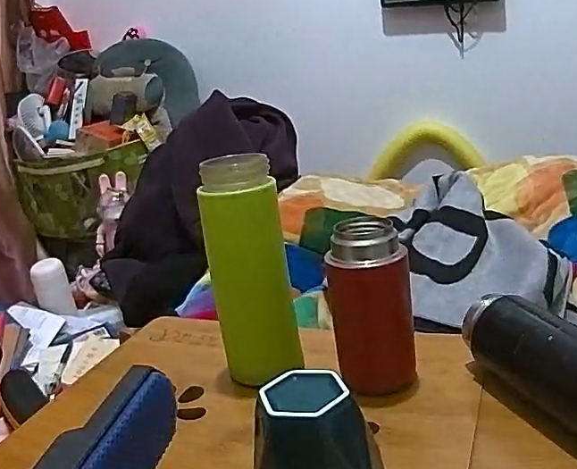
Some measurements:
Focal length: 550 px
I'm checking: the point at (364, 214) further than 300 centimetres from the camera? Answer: No.
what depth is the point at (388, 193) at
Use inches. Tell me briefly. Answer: The point at (388, 193) has a depth from the camera of 45.8 inches.
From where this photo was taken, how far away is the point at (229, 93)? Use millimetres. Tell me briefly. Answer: The point at (229, 93) has a depth from the camera of 2096 millimetres.
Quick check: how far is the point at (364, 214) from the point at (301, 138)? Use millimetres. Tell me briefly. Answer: The point at (364, 214) and the point at (301, 138) are 1055 millimetres apart.
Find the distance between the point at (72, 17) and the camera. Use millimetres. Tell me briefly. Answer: In this image, the depth of the point at (72, 17) is roughly 2235 millimetres.
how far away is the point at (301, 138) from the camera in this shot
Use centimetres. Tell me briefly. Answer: The point at (301, 138) has a depth from the camera of 206.1 centimetres.
